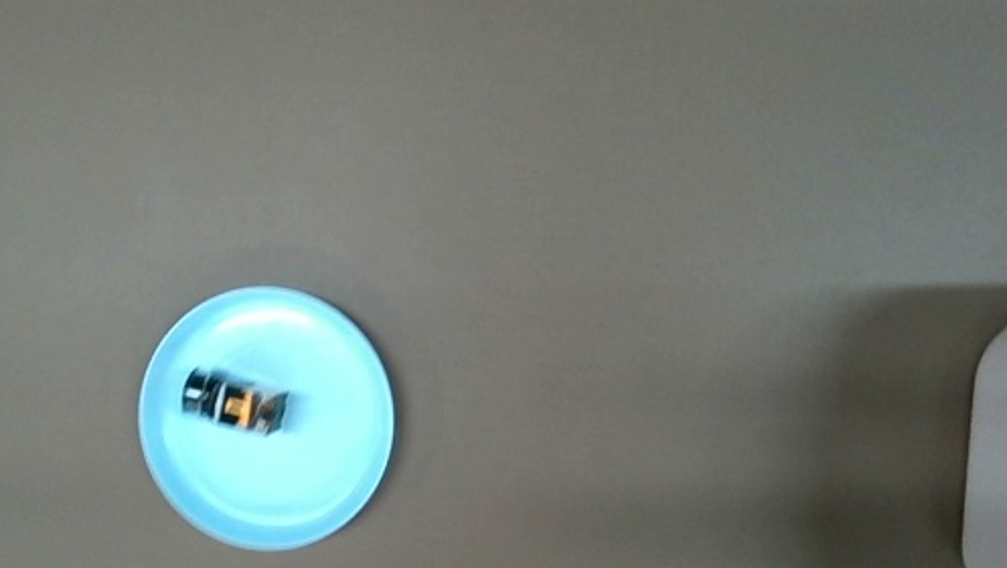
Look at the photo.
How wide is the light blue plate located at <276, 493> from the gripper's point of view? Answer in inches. 7.3 inches wide.
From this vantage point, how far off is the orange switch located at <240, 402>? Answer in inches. 21.1 inches or so.
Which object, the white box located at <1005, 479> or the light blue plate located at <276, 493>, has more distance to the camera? Farther: the light blue plate
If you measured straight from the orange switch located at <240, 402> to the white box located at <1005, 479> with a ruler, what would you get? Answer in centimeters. 46.8 centimeters or so.
